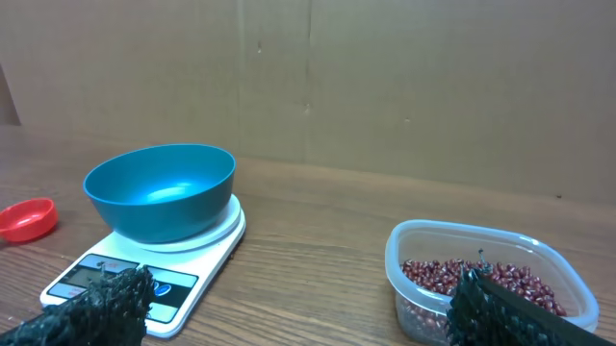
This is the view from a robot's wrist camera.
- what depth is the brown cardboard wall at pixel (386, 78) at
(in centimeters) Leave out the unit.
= 55.2
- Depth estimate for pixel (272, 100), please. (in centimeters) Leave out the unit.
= 62.7
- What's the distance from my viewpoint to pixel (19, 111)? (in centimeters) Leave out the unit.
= 83.9
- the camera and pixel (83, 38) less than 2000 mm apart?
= yes
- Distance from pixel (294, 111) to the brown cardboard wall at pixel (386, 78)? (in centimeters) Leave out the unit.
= 18.7
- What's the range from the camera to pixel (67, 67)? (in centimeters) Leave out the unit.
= 73.6
